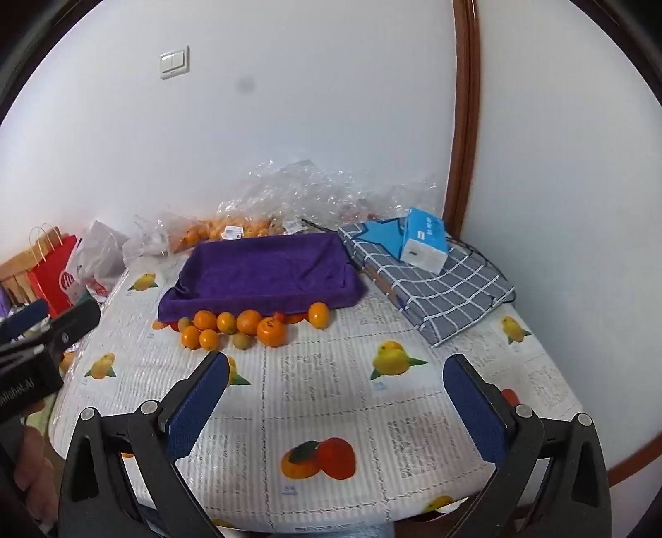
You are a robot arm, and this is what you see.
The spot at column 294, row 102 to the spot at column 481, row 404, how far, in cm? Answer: About 69.1 cm.
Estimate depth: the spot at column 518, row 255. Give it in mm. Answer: About 522 mm.
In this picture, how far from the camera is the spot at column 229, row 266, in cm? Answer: About 51.4 cm.
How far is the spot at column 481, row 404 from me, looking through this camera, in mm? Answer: About 72 mm.
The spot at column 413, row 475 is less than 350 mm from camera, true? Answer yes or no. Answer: Yes.
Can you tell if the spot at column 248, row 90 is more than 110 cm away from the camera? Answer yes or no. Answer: No.
